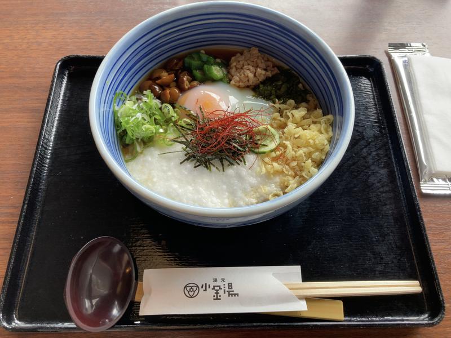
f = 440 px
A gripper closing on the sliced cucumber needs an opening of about 2.3 cm.
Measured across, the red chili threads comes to 6.5 cm.
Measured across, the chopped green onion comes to 4.9 cm.
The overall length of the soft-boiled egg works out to 7.7 cm.
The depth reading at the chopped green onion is 33.7 cm.
